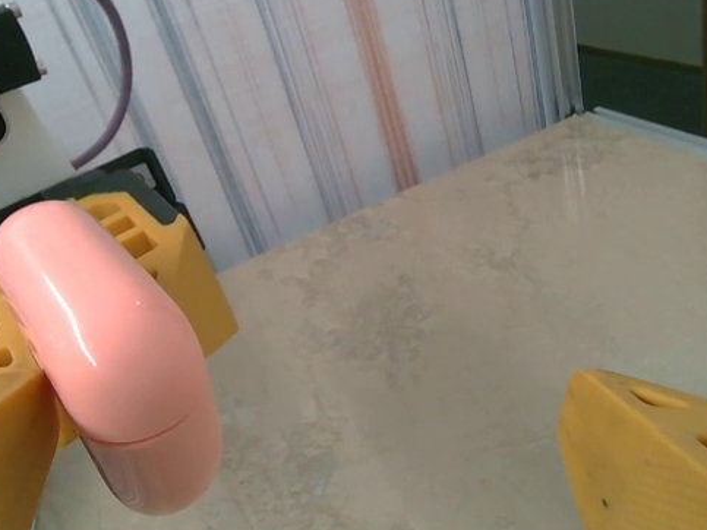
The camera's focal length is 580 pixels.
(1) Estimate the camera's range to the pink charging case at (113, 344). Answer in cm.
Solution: The distance from the camera to the pink charging case at (113, 344) is 8.6 centimetres.
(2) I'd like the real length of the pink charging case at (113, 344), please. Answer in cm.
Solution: The span of the pink charging case at (113, 344) along its longest direction is 6.2 centimetres.
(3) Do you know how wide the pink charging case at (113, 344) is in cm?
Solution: Measured across, the pink charging case at (113, 344) comes to 2.2 centimetres.
